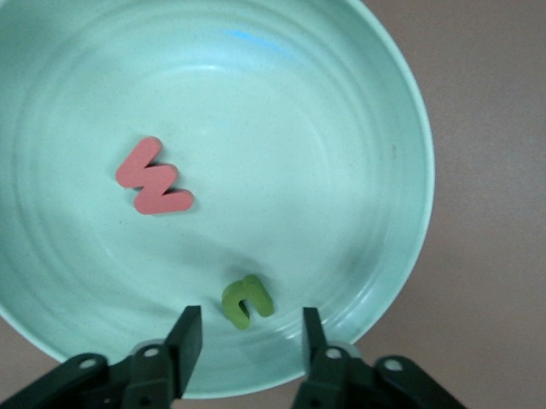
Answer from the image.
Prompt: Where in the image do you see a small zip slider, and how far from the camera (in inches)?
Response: Not visible.

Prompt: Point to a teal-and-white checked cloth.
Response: Teal-and-white checked cloth not visible.

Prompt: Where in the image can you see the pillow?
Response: Not in view.

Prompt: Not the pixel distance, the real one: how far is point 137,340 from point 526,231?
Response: 8.8 in.

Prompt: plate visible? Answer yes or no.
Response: Yes.

